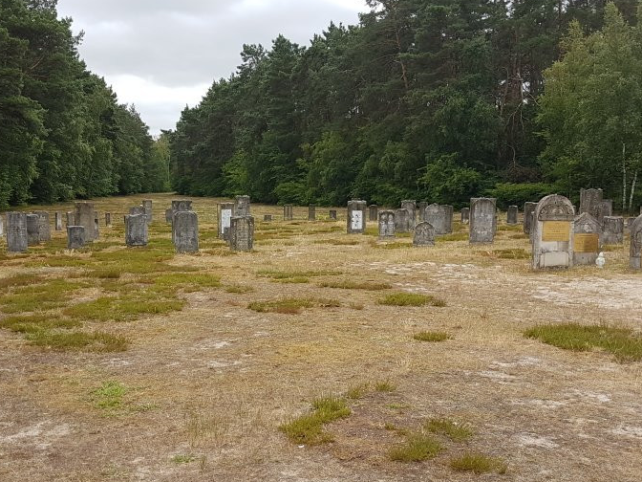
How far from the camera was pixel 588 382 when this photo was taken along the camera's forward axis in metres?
6.70

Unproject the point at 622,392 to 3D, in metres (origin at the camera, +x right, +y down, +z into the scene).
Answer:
(3.21, 1.63, 6.38)

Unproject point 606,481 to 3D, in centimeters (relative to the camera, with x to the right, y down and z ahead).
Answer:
(209, 178, 438)

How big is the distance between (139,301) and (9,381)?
461 cm

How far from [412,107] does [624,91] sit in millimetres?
17911

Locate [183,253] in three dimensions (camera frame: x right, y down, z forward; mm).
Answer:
(-4733, 445, 19100)

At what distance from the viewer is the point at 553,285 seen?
1352 cm

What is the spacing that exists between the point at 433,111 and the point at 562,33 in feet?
34.9

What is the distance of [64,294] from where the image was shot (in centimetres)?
1177

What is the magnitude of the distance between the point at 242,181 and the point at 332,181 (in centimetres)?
1864

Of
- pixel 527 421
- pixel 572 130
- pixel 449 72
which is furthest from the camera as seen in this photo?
pixel 449 72

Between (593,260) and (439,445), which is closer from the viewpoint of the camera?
(439,445)

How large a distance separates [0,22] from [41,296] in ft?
126

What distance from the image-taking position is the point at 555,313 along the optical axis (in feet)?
34.6

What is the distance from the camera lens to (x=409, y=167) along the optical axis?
48.0 m

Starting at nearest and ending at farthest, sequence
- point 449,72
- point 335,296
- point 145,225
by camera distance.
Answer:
point 335,296 < point 145,225 < point 449,72

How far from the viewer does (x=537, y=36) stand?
143ft

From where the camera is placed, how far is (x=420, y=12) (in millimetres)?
46030

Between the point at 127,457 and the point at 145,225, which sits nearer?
the point at 127,457

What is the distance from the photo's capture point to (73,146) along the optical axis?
173 ft

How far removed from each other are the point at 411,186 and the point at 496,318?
38838 millimetres

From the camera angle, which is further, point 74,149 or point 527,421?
point 74,149

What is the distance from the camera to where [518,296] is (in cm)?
1207
